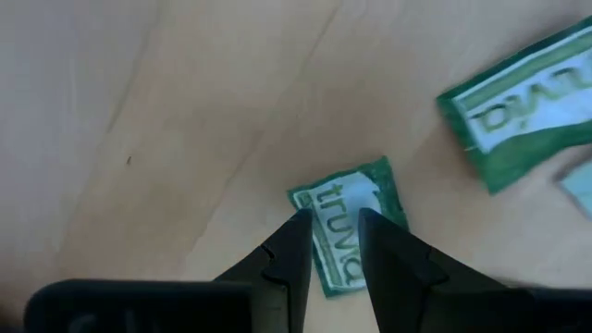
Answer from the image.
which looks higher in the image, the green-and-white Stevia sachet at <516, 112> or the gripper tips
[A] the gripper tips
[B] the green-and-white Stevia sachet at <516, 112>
B
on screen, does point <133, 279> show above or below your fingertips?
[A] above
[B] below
B
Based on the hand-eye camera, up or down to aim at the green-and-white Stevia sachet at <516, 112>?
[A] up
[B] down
A
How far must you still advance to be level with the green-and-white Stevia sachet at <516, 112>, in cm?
0.8 cm
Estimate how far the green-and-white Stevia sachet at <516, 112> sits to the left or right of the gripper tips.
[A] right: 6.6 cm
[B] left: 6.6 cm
A
